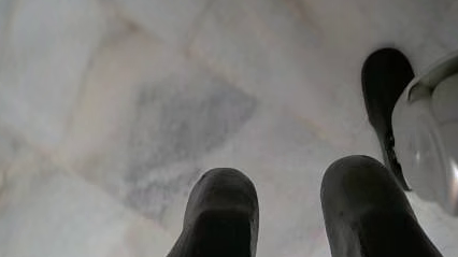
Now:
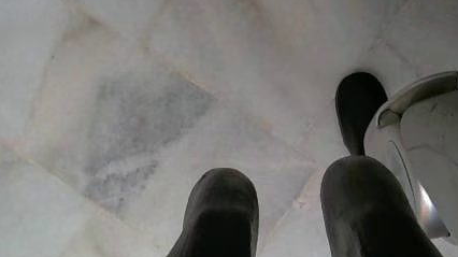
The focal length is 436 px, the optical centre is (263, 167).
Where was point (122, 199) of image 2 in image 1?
[164, 207]
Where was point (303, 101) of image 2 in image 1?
[351, 103]
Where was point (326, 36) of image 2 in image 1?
[374, 35]
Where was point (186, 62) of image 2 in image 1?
[229, 66]
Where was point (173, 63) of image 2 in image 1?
[216, 68]
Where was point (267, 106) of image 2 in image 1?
[314, 109]
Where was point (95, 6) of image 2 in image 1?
[134, 11]
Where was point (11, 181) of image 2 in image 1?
[49, 191]
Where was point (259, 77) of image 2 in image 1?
[305, 80]
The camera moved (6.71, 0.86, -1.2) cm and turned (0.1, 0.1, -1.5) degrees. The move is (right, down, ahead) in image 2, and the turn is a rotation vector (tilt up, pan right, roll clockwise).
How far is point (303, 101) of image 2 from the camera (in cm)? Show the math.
Match in image 1: (351, 103)
Lens distortion: small
Corrected for the turn = (351, 103) rotated by (-0.1, -0.1, 1.5) degrees = (352, 106)
Disparity in x = 352 − 303 = 49 px
Pixels from centre = 352 − 263 = 89 px
Depth = (focal length × move right − pixels from centre × move ahead) / disparity = (436 × 6.71 − 89 × (-1.2)) / 49 = (2925.56 − (-106.8)) / 49 = 3032.36 / 49 = 61.9 cm
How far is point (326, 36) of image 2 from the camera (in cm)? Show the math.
Match in image 1: (374, 35)
Lens distortion: small
Corrected for the turn = (374, 35) rotated by (-0.1, -0.1, 1.5) degrees = (377, 39)
Disparity in x = 377 − 326 = 51 px
Pixels from centre = 377 − 263 = 114 px
Depth = (focal length × move right − pixels from centre × move ahead) / disparity = (436 × 6.71 − 114 × (-1.2)) / 51 = (2925.56 − (-136.8)) / 51 = 3062.36 / 51 = 60.0 cm
